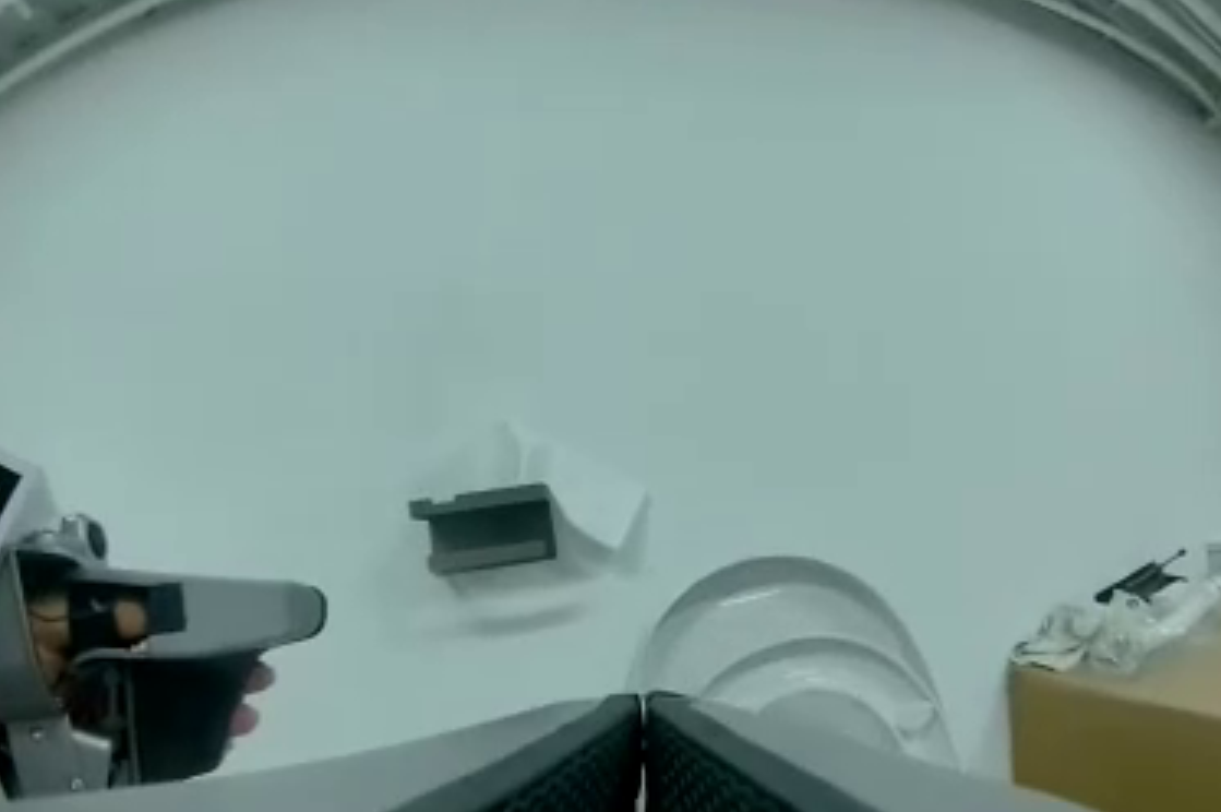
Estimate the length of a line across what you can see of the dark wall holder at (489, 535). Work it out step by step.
True size ≈ 16.9 cm
Edge pixels: (430, 538), (553, 520)
Size in the image = √((553 − 430)² + (538 − 520)²) = 124 px
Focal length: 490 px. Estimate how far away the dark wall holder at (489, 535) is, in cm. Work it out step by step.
Distance = focal length × true size ÷ size in the image = 490 × 16.9 ÷ 124 = 66.8 cm
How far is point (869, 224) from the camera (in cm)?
86.1
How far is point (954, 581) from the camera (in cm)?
75.1
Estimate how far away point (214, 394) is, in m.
0.624
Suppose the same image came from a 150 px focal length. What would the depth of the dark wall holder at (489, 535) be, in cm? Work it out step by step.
Distance = focal length × true size ÷ size in the image = 150 × 16.9 ÷ 124 = 20.4 cm
